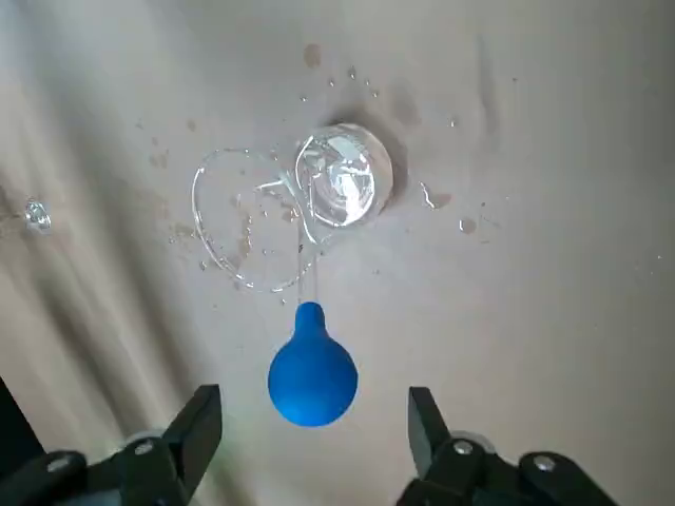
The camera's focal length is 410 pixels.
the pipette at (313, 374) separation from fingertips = 1.8 centimeters
